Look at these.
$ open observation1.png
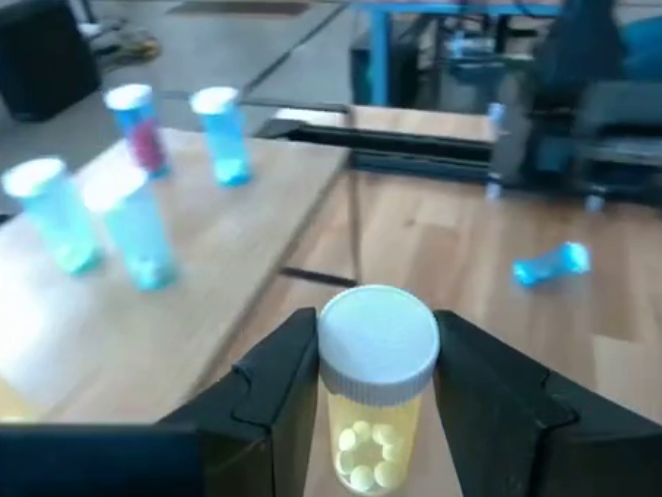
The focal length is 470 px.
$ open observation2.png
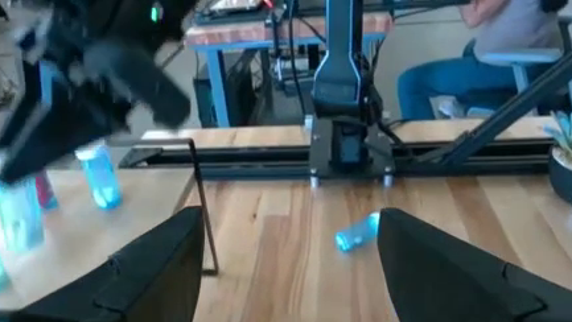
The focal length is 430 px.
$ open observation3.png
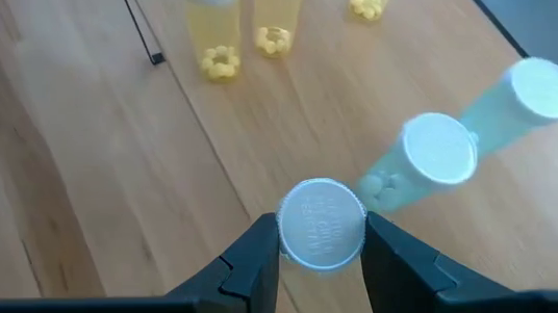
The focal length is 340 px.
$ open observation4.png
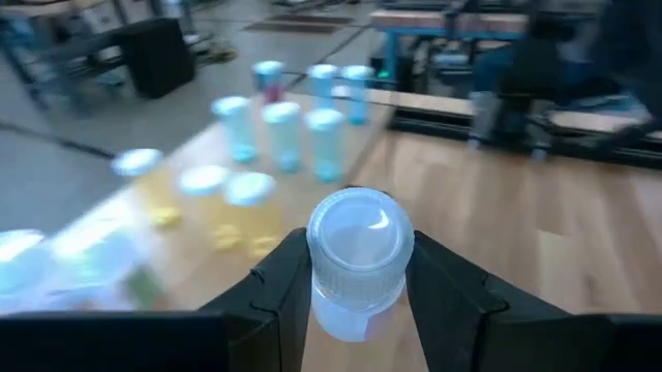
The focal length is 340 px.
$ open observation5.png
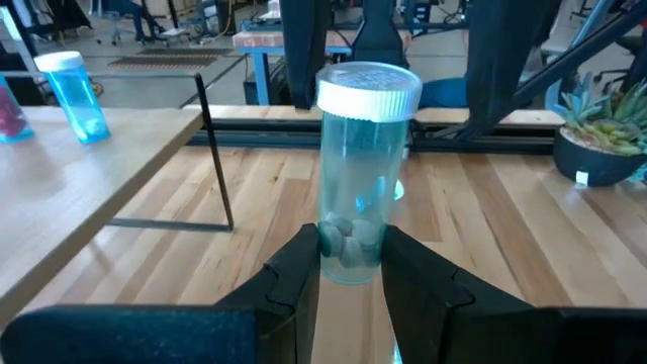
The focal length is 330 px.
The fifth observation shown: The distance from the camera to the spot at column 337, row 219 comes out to 9 cm.
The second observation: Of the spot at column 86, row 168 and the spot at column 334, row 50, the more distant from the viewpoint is the spot at column 334, row 50.
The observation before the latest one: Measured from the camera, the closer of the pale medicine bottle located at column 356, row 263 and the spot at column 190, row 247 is the pale medicine bottle located at column 356, row 263.
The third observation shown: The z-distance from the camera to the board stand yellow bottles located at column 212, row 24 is 16 cm.
